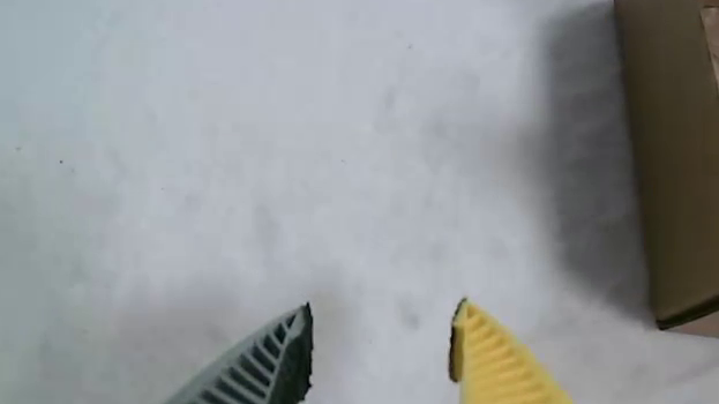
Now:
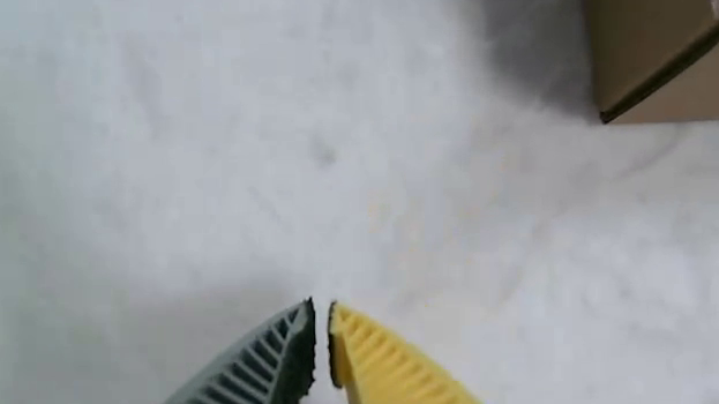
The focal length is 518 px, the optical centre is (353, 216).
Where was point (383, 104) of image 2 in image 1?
[464, 281]
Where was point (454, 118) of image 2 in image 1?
[525, 303]
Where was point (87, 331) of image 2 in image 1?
out of view
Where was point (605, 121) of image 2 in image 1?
[661, 328]
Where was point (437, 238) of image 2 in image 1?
out of view
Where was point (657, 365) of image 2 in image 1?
out of view
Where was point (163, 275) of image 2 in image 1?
hidden
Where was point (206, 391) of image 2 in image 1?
on the gripper
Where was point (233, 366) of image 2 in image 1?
on the gripper
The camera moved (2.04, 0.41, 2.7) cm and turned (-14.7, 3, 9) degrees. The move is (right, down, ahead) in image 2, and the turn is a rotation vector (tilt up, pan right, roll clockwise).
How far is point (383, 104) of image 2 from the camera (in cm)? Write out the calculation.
Same point in image 1: (464, 281)
Lens distortion: small
With the camera's turn undone = (464, 281) rotated by (14.7, -3, -9) degrees = (435, 132)
Parallax in x = 435 - 383 = 52 px
Pixels from centre = 435 - 353 = 82 px
Depth = (focal length * move right - pixels from centre * move ahead) / parallax = (518 * 2.04 - 82 * 2.7) / 52 = (1056.72 - 221.4) / 52 = 835.32 / 52 = 16.1 cm
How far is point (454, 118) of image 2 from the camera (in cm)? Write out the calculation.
Same point in image 1: (525, 303)
Lens distortion: small
With the camera's turn undone = (525, 303) rotated by (14.7, -3, -9) degrees = (496, 144)
Parallax in x = 496 - 454 = 42 px
Pixels from centre = 496 - 353 = 143 px
Depth = (focal length * move right - pixels from centre * move ahead) / parallax = (518 * 2.04 - 143 * 2.7) / 42 = (1056.72 - 386.1) / 42 = 670.62 / 42 = 16.0 cm
